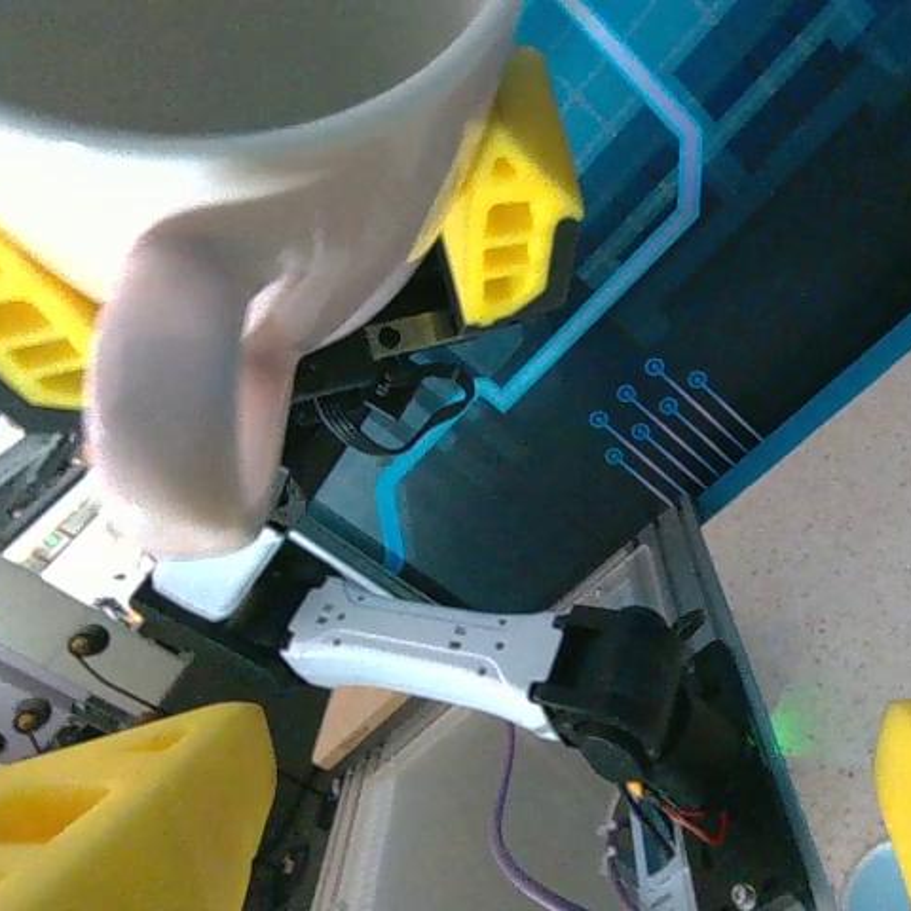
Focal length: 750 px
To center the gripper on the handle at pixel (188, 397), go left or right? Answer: Easy: left.
